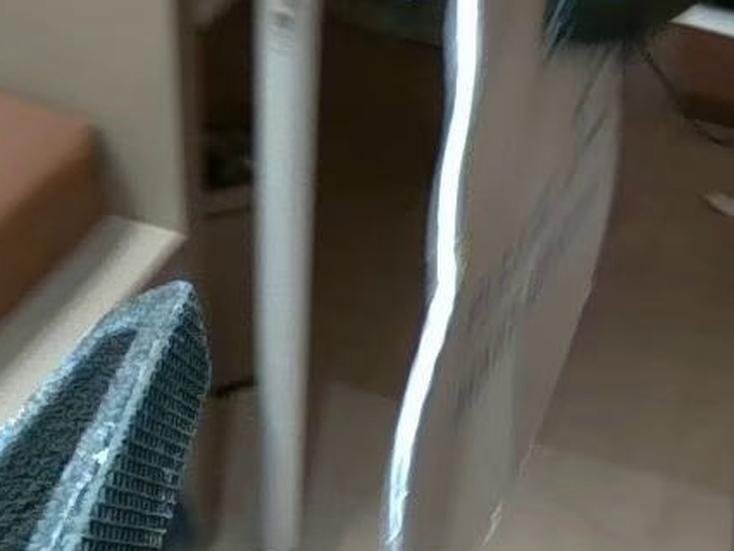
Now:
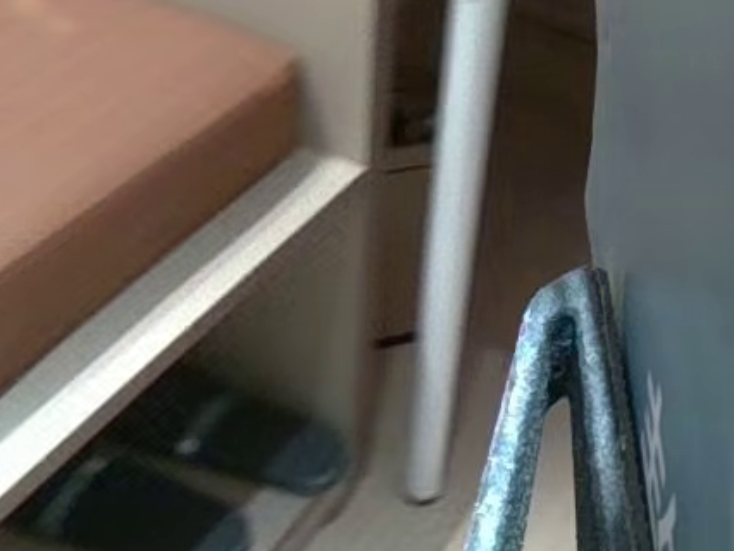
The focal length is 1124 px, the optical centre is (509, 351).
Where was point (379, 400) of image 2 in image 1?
[224, 454]
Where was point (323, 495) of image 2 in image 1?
out of view
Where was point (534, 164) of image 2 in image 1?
[362, 180]
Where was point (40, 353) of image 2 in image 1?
out of view
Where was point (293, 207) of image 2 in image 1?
[106, 285]
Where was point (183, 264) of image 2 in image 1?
out of view
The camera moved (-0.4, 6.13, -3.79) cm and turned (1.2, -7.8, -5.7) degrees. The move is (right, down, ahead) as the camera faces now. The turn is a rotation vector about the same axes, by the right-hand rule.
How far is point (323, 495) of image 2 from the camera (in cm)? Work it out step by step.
In image 1: out of view, so can't triangulate
Estimated depth ≈ 112.4 cm
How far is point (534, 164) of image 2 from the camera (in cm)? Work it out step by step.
In image 1: (362, 180)
Lens distortion: small
Corrected for the turn = (362, 180) rotated by (-1.2, 7.8, 5.7) degrees = (532, 199)
Parallax in y = 199 - 164 = 35 px
Pixels from centre = 199 - 351 = -152 px
Depth = (focal length · move down - pixels from centre · move ahead) / parallax = (1124 · 6.13 - (-152) · (-3.79)) / 35 = (6890.12 - 576.08) / 35 = 6314.04 / 35 = 180.4 cm
